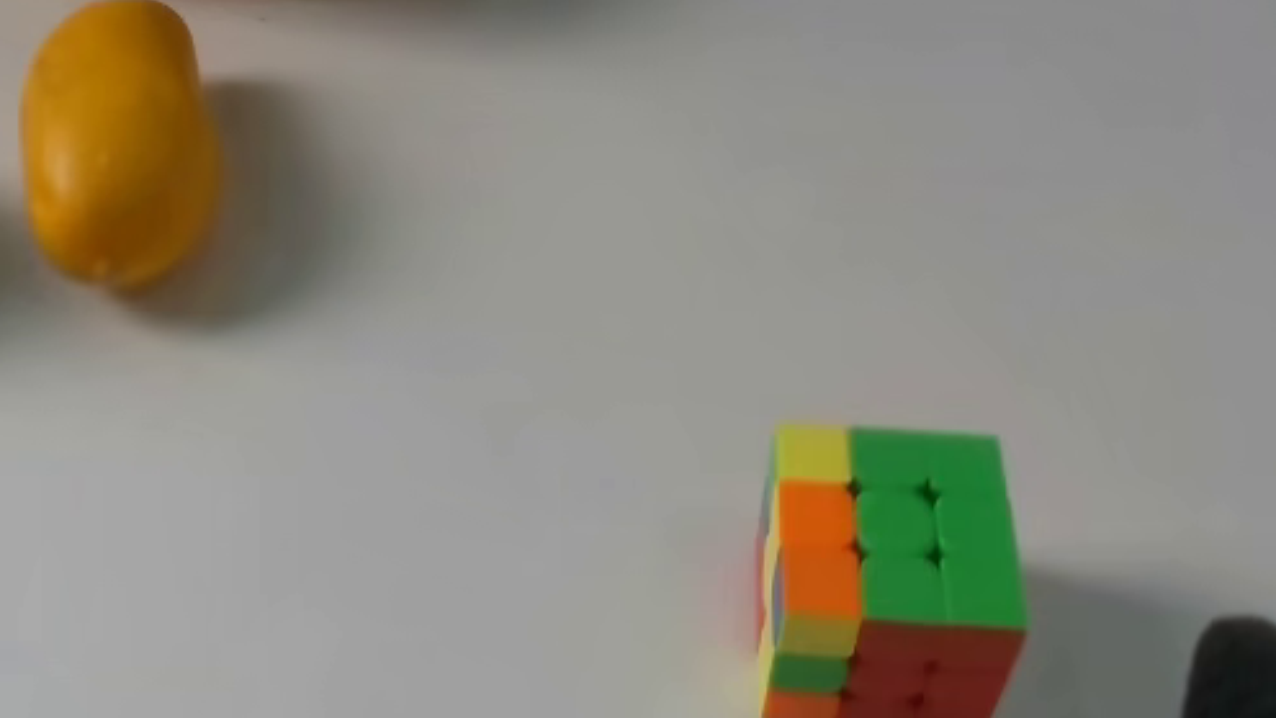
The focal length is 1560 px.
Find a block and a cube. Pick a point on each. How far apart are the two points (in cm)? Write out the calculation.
Block: pixel (816, 513), depth ≈ 33.3 cm
Cube: pixel (891, 598), depth ≈ 32.3 cm
Offset across the image ≈ 2.0 cm
Depth offset = 33.3 - 32.3 = 1.0 cm
Straight-line distance = √(offset across the image² + depth offset²) = √(2.0² + 1.0²) = 2.2 cm
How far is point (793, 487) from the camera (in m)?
0.337
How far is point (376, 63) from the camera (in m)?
0.533
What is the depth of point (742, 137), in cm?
51.3
